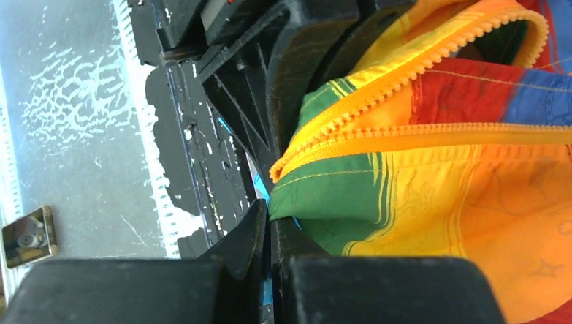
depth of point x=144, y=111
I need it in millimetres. Roughly 372 millimeters.
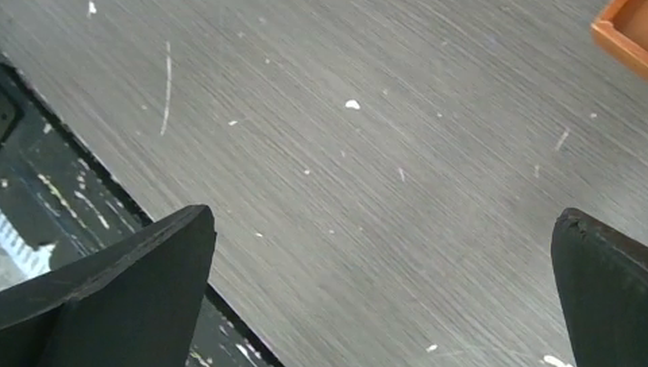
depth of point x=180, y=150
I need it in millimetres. Roughly 510 millimeters.
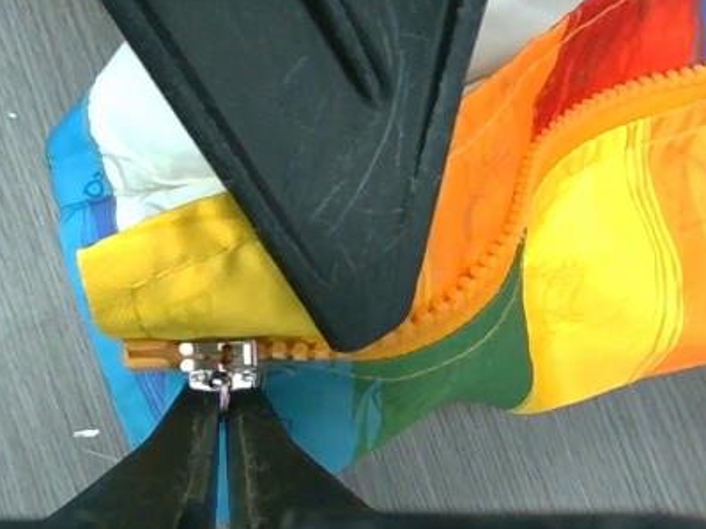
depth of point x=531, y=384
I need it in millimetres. Roughly 186 millimeters.
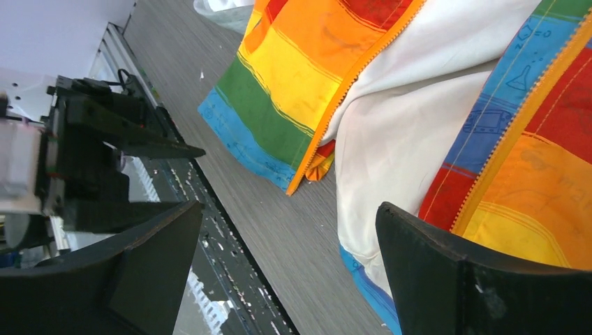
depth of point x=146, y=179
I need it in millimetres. Roughly 556 millimeters.
